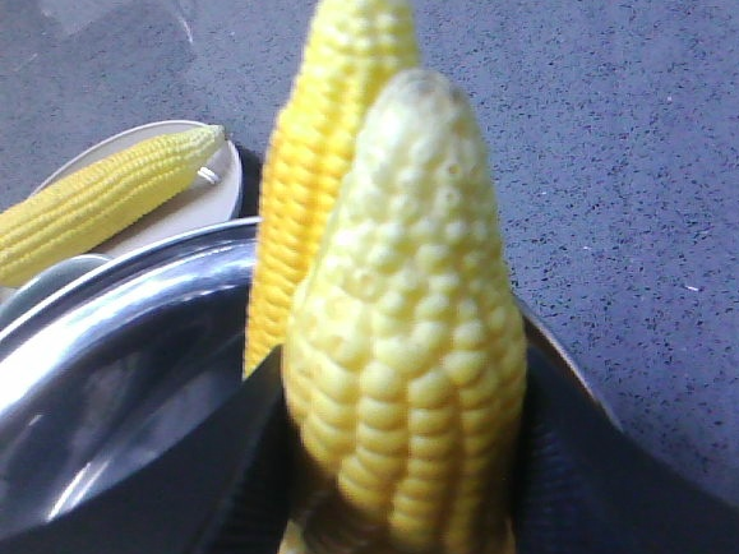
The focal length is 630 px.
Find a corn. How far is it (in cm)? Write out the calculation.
Position in the image: (100, 198)
Endpoints: (90, 165), (123, 229)
Apparent size = √((123 − 90)² + (229 − 165)²) = 72 px
True size ≈ 4.7 cm
Depth = focal length × true size / apparent size = 630 × 4.7 / 72 = 41.1 cm
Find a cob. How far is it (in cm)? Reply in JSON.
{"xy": [403, 347], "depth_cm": 8.4}
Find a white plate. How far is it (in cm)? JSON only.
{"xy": [206, 204], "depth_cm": 42.0}
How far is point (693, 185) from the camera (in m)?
0.329
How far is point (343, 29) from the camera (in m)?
0.119
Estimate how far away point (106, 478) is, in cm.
23.1
